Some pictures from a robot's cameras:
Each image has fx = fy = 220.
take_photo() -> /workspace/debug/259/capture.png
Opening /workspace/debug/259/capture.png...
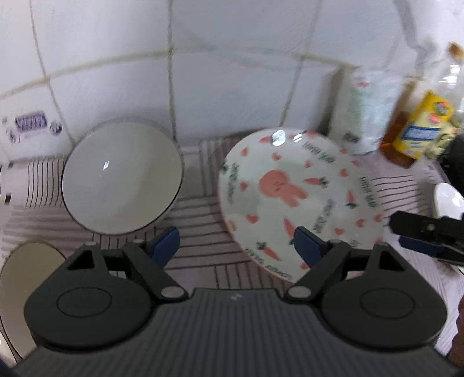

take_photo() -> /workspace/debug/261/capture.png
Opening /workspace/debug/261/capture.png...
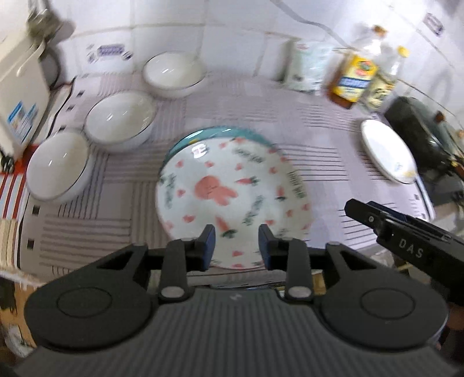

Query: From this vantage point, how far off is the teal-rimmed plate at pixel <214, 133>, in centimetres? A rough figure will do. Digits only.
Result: 34
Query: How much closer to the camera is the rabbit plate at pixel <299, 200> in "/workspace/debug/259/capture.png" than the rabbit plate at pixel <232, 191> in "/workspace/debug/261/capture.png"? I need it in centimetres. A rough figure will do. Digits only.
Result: 6
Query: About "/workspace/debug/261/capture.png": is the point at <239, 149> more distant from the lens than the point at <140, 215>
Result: Yes
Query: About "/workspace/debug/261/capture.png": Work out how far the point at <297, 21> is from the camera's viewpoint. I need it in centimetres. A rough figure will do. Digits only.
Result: 38
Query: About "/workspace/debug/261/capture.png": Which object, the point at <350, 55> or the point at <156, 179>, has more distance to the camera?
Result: point at <350, 55>
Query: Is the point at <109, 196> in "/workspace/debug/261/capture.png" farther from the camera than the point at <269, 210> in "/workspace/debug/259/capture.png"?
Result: Yes
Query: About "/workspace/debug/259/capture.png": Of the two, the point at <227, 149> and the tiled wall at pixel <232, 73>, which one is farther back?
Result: point at <227, 149>
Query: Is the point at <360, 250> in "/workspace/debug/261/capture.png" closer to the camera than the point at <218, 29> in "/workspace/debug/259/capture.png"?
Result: No
